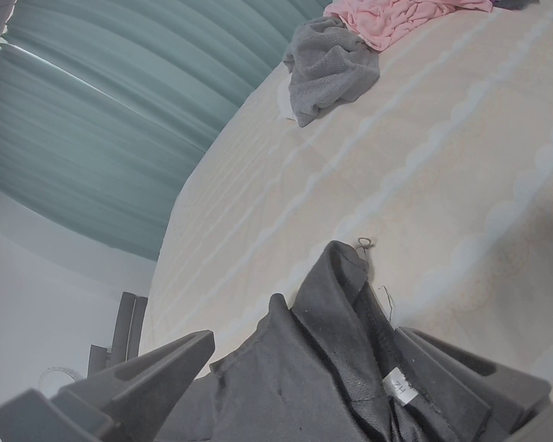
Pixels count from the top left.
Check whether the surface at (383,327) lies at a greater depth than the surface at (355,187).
no

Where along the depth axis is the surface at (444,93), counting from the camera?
approx. 123 mm

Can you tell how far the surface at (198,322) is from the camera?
approx. 291 mm

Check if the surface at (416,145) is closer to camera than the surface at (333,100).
yes

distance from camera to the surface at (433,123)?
approx. 123 mm

